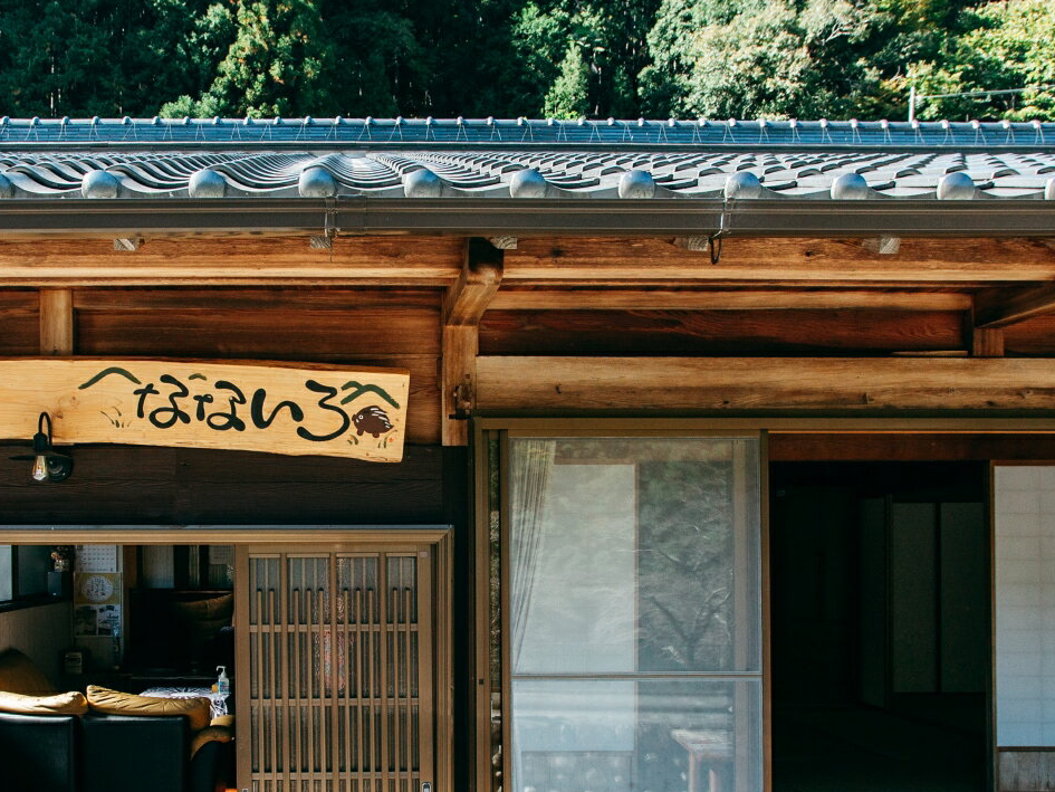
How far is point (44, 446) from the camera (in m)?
4.531
